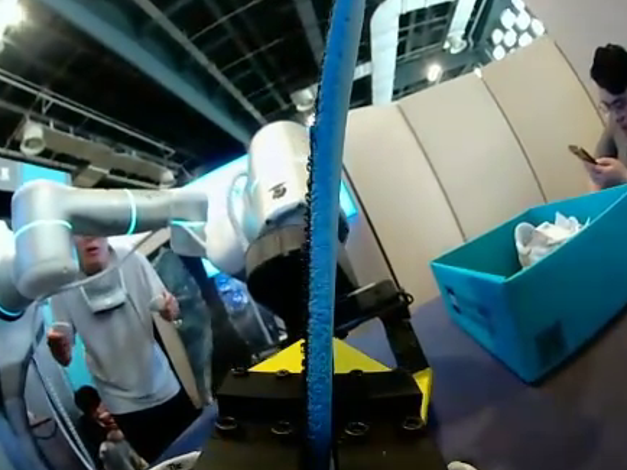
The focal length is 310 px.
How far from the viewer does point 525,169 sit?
6.350ft

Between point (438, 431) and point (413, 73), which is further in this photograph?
point (413, 73)

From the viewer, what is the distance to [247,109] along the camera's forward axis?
601.6cm

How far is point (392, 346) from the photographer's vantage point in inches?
8.11

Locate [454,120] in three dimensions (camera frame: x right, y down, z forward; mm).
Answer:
(1083, -878, 2052)

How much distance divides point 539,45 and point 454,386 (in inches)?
109.32

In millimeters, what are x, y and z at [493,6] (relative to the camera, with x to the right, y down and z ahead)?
(3537, -4515, 3947)

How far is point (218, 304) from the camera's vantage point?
225.4 cm

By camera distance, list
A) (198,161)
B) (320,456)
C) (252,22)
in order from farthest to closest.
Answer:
1. (198,161)
2. (252,22)
3. (320,456)

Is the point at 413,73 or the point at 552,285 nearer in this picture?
the point at 552,285

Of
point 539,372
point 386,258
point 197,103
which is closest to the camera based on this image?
point 539,372

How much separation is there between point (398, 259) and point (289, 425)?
1948 millimetres

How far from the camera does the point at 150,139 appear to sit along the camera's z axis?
17.976 ft

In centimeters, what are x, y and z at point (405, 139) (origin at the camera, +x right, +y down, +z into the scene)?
(67.2, -70.0, 208.9)

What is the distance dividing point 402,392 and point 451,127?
2395mm

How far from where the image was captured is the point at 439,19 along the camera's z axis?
15.123ft

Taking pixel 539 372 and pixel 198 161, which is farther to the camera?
pixel 198 161

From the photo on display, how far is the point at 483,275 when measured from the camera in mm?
332

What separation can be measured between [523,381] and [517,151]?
2.310 m

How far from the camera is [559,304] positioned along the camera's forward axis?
25.5 cm

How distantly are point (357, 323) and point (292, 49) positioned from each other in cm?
608.2

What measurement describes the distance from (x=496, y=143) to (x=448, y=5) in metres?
4.551

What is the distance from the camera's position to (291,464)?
0.055 meters
